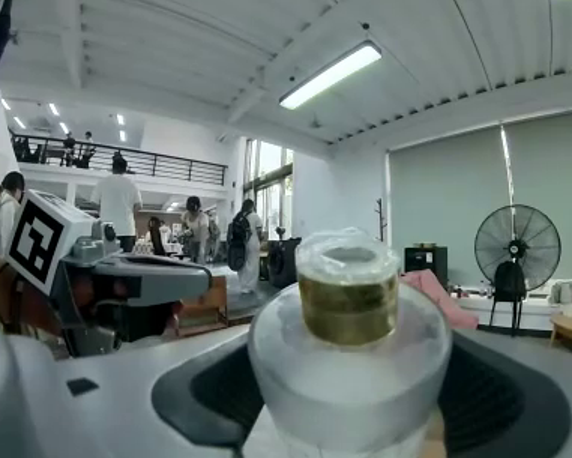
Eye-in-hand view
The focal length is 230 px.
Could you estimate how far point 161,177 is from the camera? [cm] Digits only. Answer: 793.2
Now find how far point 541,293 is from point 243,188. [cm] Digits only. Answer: 827.6
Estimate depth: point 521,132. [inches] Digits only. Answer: 64.2
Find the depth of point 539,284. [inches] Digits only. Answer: 46.4
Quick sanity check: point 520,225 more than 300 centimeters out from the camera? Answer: Nope
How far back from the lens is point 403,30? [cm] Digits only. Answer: 135.3
